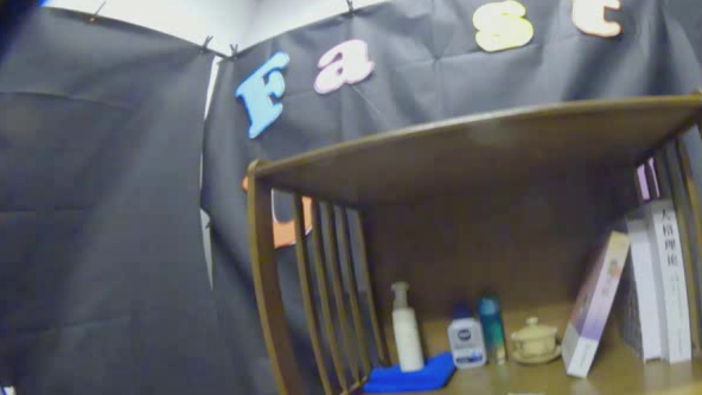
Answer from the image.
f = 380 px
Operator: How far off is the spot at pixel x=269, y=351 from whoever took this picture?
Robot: About 16.6 in.
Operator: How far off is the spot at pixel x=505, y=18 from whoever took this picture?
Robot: About 48.9 in.
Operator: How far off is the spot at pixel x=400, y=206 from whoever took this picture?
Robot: About 30.1 in.
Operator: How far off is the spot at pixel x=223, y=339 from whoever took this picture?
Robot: About 47.0 in.
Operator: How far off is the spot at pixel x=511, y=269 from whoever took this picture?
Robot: About 25.2 in.
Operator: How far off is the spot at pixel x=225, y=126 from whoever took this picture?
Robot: About 57.9 in.
